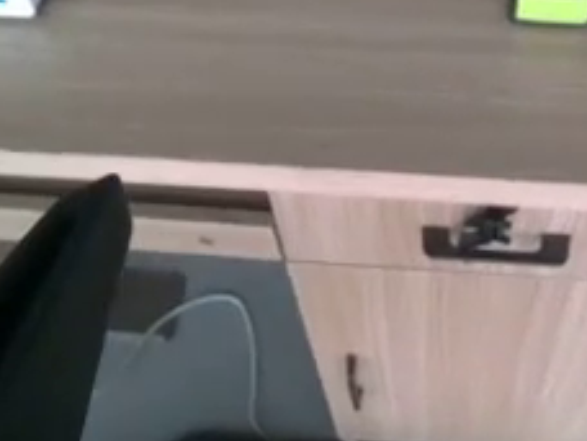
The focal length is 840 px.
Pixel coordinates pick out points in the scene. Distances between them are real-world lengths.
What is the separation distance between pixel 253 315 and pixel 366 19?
74.0 centimetres

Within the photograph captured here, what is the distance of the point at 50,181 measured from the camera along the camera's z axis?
2.188 ft

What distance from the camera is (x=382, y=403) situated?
37.13 inches

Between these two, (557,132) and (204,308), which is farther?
(204,308)

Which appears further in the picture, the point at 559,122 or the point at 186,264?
the point at 186,264

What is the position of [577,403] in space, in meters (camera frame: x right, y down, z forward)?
(0.303, 0.195, 0.868)

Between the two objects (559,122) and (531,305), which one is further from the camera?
(531,305)

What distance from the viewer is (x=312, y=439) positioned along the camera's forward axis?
116.0 centimetres

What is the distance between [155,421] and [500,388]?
547mm

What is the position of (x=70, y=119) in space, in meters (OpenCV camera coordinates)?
(-0.146, -0.066, 0.583)

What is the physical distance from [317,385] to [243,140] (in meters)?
0.710

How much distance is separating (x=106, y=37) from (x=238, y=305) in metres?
0.719

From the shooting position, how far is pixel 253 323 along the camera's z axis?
4.172 ft

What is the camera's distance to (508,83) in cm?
56.0

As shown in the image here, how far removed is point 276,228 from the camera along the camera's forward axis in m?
0.641

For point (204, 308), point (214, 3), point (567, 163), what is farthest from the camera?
point (204, 308)

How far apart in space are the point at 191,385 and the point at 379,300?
22.51 inches

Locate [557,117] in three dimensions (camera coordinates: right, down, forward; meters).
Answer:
(0.174, -0.068, 0.541)

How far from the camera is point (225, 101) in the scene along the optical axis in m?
0.578

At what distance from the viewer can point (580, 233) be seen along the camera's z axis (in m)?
0.578

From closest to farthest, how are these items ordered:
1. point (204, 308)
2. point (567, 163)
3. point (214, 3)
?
1. point (567, 163)
2. point (214, 3)
3. point (204, 308)

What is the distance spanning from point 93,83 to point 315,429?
2.314 ft

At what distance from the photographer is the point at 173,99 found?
1.916 ft
